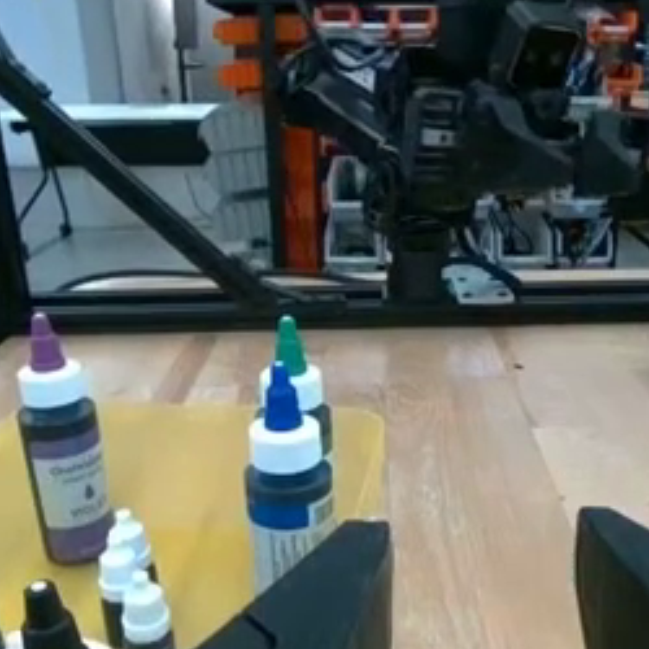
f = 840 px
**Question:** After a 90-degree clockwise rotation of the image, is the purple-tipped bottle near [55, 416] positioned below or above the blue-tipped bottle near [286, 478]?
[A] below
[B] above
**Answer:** B

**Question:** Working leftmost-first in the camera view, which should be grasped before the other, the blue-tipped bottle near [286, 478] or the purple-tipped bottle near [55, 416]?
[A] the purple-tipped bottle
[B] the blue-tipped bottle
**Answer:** A

